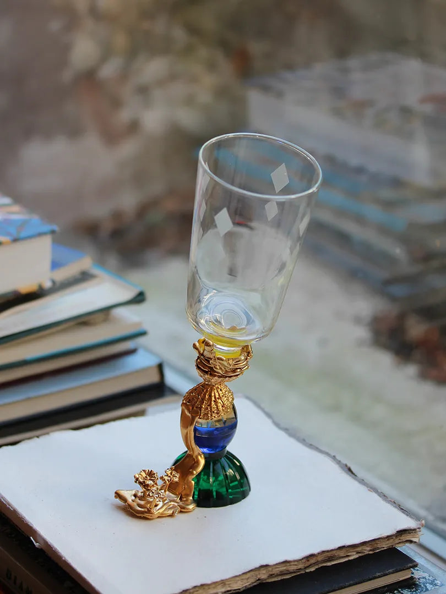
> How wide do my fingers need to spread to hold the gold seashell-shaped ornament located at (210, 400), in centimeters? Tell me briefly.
Probably around 2.8 cm.
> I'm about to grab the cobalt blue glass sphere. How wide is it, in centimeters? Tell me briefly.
2.8 cm, roughly.
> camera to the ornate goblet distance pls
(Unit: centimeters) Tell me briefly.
The ornate goblet sits about 74.7 cm away.
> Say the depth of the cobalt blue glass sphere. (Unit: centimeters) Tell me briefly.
76.0 cm from the camera.
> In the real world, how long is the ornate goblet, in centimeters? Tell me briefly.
Estimated 21.4 cm.
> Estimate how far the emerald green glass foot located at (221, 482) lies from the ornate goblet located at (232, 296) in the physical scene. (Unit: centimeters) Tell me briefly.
Just about 11.1 cm.
